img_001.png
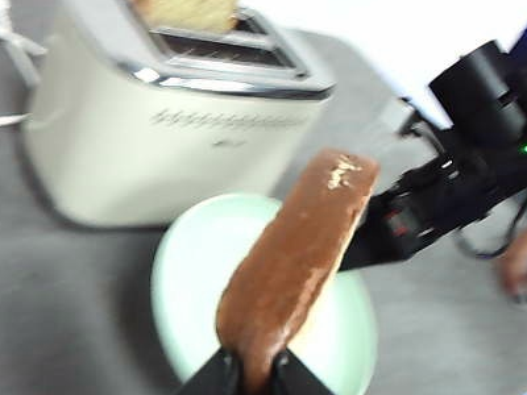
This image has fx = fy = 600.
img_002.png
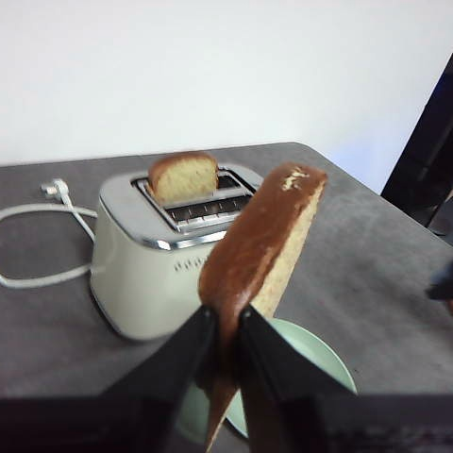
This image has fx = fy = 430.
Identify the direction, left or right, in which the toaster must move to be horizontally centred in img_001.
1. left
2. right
2
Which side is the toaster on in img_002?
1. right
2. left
2
